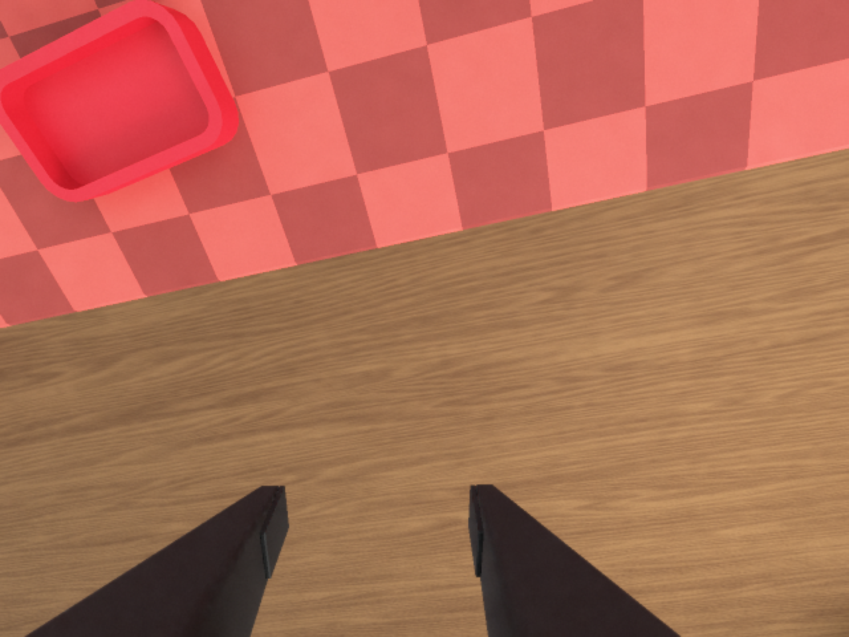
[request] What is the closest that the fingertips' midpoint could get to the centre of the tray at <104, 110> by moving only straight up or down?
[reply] 15.9 cm
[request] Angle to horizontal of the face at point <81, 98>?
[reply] 0 degrees
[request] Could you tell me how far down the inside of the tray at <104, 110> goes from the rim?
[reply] 1.1 cm
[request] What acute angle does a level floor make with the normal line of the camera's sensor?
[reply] 65 degrees
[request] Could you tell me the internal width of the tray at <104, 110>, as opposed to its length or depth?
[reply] 4.4 cm
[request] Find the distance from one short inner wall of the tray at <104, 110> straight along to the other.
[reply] 8.1 cm
